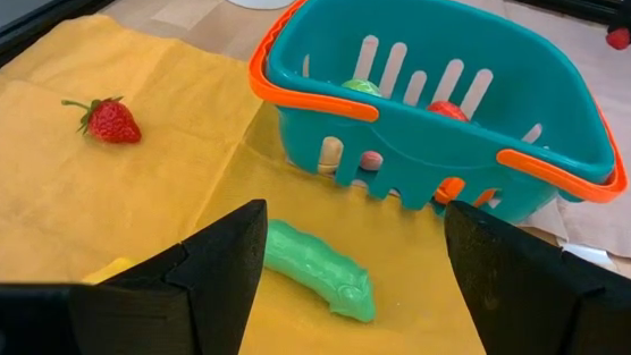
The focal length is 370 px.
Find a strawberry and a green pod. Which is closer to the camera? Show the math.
Strawberry: at (111, 121), depth ≈ 26.2 cm
Green pod: at (320, 270), depth ≈ 20.8 cm
Depths: 20.8 < 26.2
Closer to the camera: green pod
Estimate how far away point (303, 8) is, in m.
0.271
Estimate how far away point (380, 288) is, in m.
0.228
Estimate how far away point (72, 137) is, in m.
0.276
